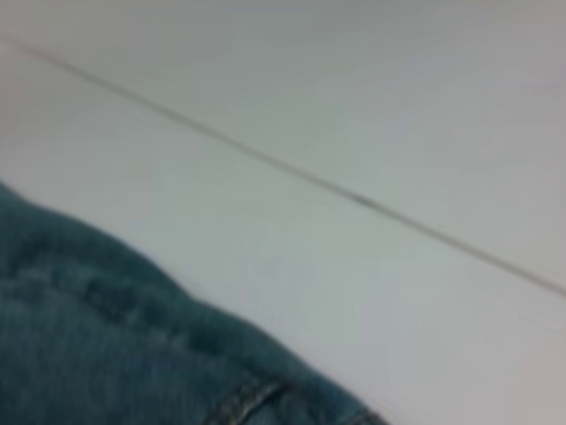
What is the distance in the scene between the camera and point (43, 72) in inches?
20.18

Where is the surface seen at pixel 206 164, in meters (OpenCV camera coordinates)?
(-0.043, -0.027, 0.438)

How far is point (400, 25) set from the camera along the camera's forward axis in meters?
0.605

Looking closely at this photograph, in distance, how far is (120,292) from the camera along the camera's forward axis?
0.326 metres

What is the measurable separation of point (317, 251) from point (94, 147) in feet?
0.494

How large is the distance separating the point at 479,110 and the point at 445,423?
255 millimetres

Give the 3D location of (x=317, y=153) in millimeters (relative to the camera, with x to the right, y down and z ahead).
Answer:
(20, -34, 454)

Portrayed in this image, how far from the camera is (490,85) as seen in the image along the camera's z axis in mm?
533

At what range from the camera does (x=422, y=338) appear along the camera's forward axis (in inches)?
13.46

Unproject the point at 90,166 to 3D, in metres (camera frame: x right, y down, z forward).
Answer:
(-0.107, -0.025, 0.429)

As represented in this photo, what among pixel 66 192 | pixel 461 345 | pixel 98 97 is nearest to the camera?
pixel 461 345

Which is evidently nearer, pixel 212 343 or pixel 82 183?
pixel 212 343

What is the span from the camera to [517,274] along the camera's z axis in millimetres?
381

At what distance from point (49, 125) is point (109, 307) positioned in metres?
0.180

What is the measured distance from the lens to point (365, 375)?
12.70 inches

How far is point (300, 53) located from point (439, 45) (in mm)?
104

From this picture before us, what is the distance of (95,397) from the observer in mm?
276

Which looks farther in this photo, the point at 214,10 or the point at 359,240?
the point at 214,10

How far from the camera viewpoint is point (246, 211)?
40.5cm

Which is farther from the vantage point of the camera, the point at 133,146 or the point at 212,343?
the point at 133,146

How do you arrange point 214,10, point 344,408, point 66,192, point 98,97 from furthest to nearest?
point 214,10 > point 98,97 > point 66,192 > point 344,408

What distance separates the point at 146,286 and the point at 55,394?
6.8 cm

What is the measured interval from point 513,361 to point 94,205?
0.708 ft
